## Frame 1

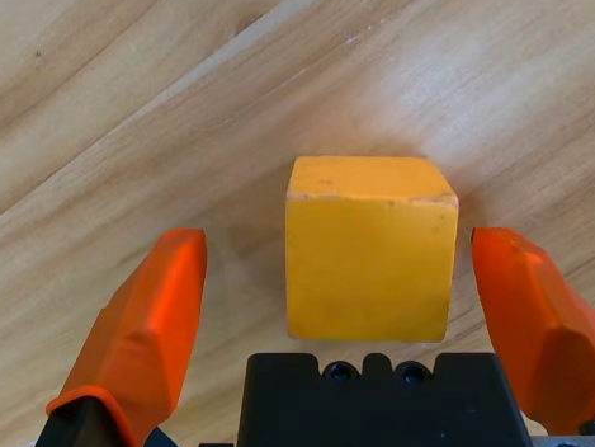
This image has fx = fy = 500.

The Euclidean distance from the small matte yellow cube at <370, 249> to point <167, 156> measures seven centimetres.
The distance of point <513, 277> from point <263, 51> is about nine centimetres.
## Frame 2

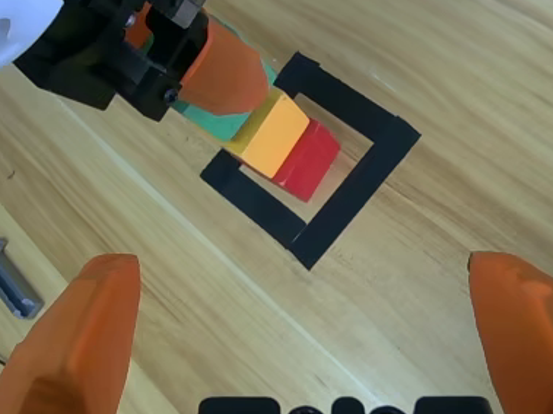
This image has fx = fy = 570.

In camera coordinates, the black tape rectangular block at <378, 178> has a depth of thirty-three centimetres.
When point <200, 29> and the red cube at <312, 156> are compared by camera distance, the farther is the red cube at <312, 156>.
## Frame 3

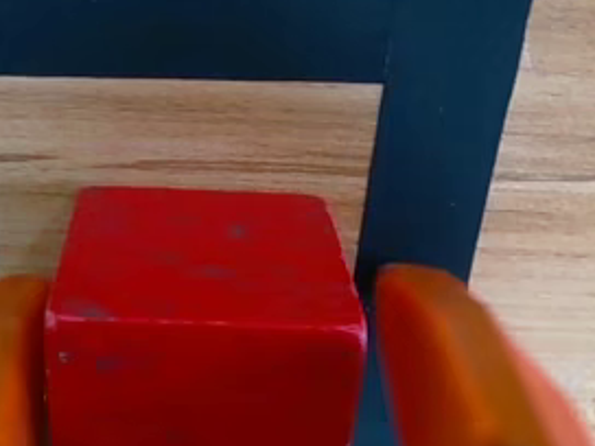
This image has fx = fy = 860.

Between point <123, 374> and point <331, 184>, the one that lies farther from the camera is point <331, 184>.
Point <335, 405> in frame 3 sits eleven centimetres from the camera.
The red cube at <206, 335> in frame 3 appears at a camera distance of ten centimetres.
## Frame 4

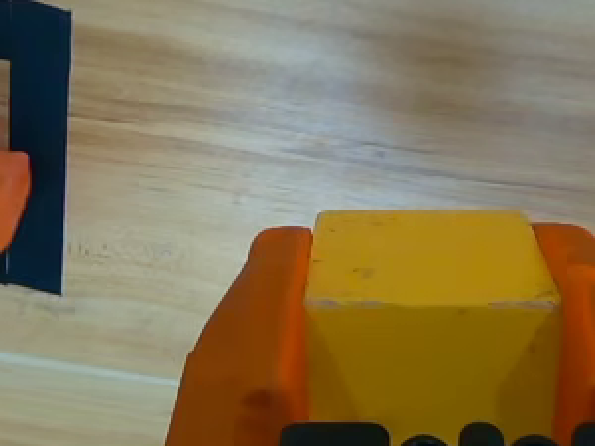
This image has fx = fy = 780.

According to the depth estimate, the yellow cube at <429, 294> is twelve centimetres from the camera.
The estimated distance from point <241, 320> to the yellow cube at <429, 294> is three centimetres.
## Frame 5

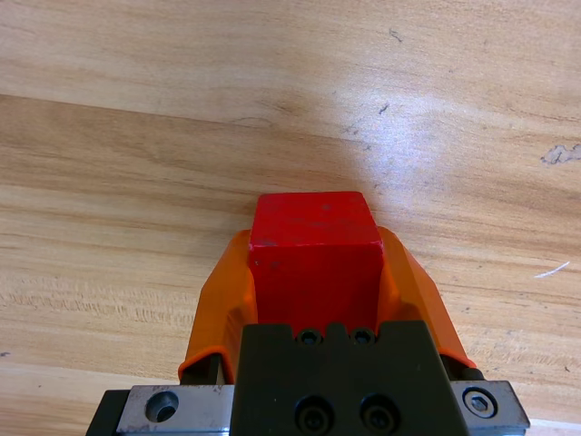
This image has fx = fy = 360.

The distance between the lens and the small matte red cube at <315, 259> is eleven centimetres.
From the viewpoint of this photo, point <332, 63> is twelve centimetres away.
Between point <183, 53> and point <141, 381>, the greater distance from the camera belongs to point <141, 381>.
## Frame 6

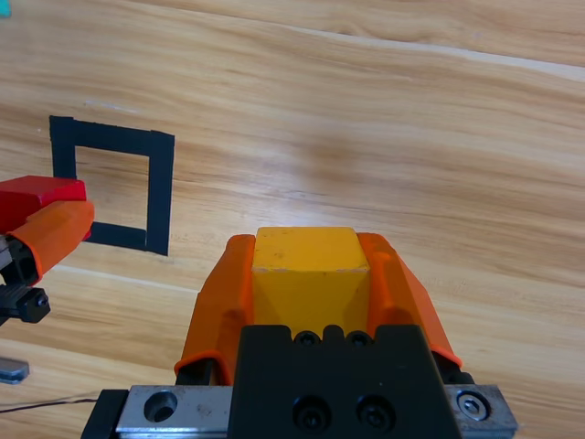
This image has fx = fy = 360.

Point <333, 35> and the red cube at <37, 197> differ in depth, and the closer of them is the red cube at <37, 197>.
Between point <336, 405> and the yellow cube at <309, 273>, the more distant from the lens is the yellow cube at <309, 273>.
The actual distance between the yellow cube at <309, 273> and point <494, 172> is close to twenty-two centimetres.
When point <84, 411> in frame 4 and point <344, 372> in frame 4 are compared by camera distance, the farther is point <84, 411> in frame 4.
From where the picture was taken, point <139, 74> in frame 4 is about twenty-six centimetres away.
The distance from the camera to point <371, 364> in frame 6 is seven centimetres.
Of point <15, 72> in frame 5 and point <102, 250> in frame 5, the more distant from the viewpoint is point <102, 250> in frame 5.
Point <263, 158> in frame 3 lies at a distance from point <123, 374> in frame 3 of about five centimetres.
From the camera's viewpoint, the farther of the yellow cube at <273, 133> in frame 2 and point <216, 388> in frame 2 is point <216, 388> in frame 2.
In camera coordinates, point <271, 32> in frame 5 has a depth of twelve centimetres.
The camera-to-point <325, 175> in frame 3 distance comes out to fourteen centimetres.
